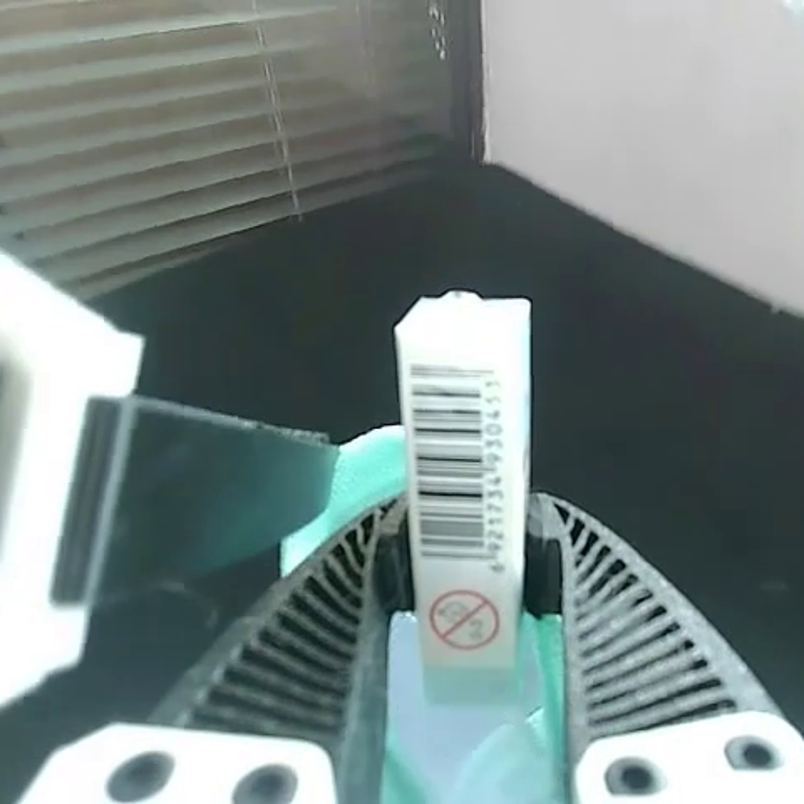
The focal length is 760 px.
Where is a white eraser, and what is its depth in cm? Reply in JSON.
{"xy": [463, 342], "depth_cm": 10.4}
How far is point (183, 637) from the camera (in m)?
0.352
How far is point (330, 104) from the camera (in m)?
0.731
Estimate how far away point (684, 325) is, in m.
0.527
